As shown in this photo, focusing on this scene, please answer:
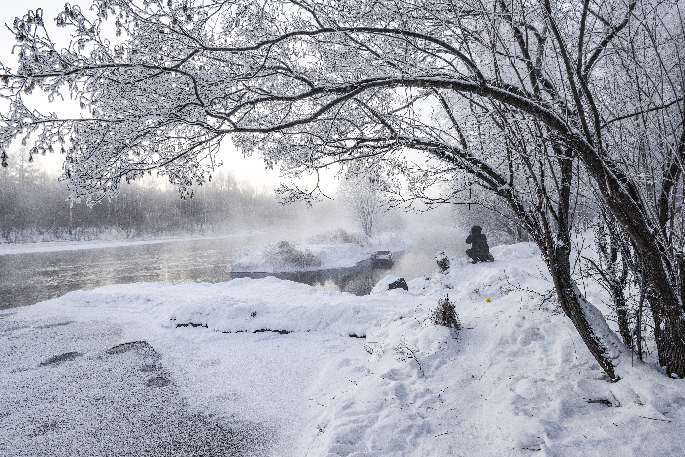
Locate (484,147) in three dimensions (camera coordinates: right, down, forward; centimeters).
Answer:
(209, -120, 448)

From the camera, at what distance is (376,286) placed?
10.5 meters

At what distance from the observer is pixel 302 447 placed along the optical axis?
3085 millimetres

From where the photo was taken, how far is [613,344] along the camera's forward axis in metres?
2.76

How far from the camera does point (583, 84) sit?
2.23 metres

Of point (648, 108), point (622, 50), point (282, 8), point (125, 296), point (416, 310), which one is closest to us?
point (622, 50)

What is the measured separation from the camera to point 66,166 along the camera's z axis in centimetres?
288

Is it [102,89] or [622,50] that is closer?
[622,50]

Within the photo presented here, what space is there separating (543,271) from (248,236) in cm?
5130

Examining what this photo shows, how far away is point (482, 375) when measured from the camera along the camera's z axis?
11.4ft

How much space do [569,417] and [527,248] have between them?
40.5ft

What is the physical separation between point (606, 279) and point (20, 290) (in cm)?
1991

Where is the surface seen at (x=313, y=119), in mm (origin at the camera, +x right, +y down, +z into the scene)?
(-281, -1071, 2979)

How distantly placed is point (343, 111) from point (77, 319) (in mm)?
8541

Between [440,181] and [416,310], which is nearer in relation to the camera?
[440,181]

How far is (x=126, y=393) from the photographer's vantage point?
422 cm

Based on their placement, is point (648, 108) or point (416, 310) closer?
point (648, 108)

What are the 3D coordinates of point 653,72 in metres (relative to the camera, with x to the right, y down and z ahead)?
(3.63, -1.82, 3.57)

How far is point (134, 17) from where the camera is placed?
284 cm

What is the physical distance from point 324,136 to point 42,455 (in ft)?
15.4

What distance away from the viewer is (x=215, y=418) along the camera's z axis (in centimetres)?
366

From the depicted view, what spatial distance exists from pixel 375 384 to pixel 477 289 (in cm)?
515

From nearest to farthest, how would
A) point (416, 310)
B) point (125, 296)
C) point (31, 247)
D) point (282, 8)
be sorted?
point (282, 8), point (416, 310), point (125, 296), point (31, 247)
